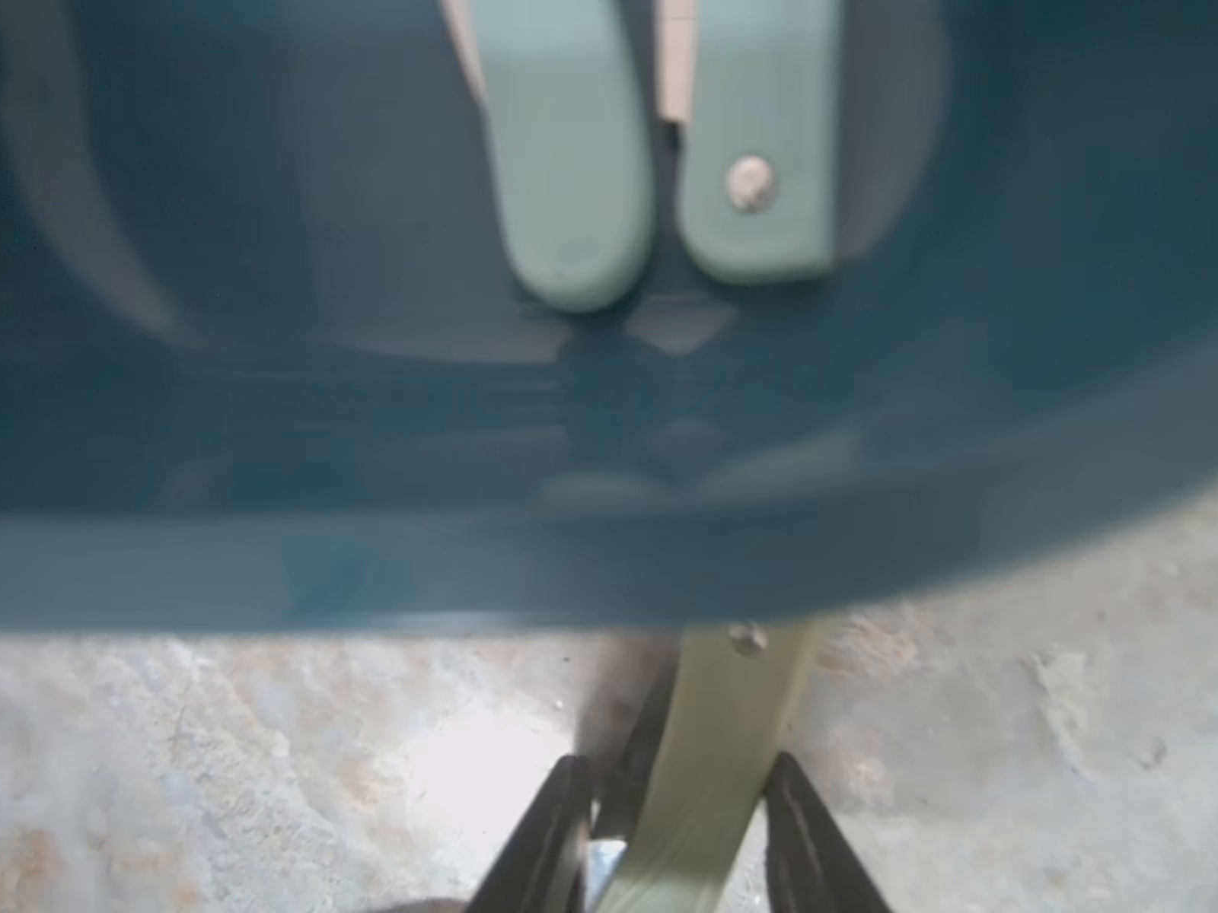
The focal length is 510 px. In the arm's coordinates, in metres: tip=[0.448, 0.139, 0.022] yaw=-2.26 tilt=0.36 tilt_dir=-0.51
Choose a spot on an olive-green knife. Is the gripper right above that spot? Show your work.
Olive-green knife: at (725, 749)
Where the gripper would land: (678, 772)
Offset right in the image ≈ 0.008 m
Offset up in the image ≈ 0.009 m
Image right, in the arm's axes = (cos(yaw), sin(yaw)) = (cos(-2.26), sin(-2.26)) = (-0.636, -0.772)
Image up, in the arm's axes = (-sin(yaw), cos(yaw)) = (0.772, -0.636)
Move = offset right × image right + offset up × image up = 0.008 × (-0.636, -0.772) + 0.009 × (0.772, -0.636) = (0.002, -0.012) m
Goal = tip + move = (0.448, 0.139) + (0.002, -0.012) = (0.450, 0.127) m
Distance to move = √(0.002² + (-0.012)²) = 0.012 m
Lined up (within 0.02 m)? 0.012 < 0.02, so yes
